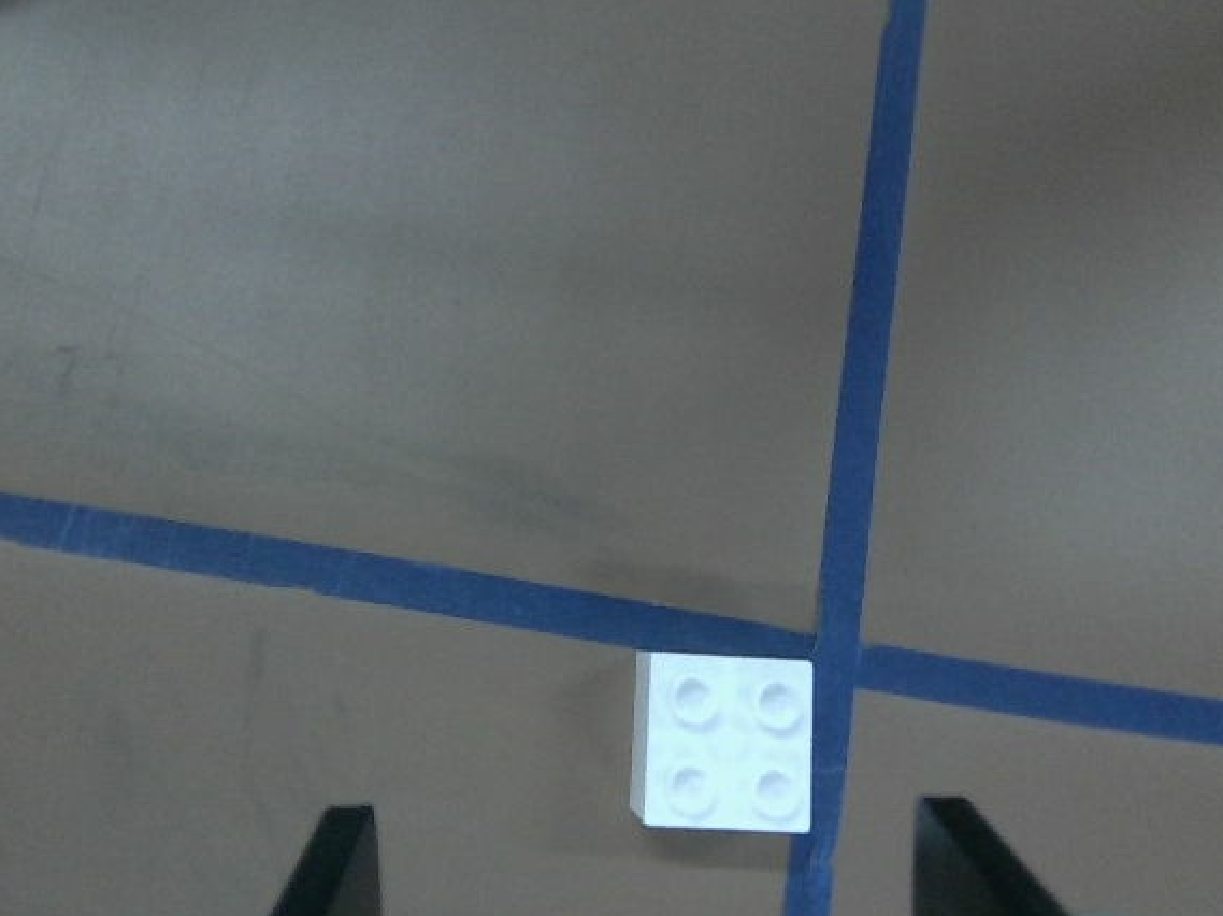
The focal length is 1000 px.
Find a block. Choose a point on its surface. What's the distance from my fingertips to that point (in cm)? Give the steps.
Where the fingertips would meet: pixel (641, 837), depth: about 16.0 cm
Block: pixel (723, 723), depth: about 19.0 cm
Forward = object depth - fingertip depth = 19.0 - 16.0 = 3.0 cm
Right of the fingertips: about 1.8 cm
Down from the fingertips: about -1.1 cm
Total distance = sqrt(forward^2 + right^2 + down^2) = sqrt(3.0^2 + 1.8^2 + (-1.1)^2) = 3.7 cm
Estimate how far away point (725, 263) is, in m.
0.227
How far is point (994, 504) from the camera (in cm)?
22.2
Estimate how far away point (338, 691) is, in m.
0.204
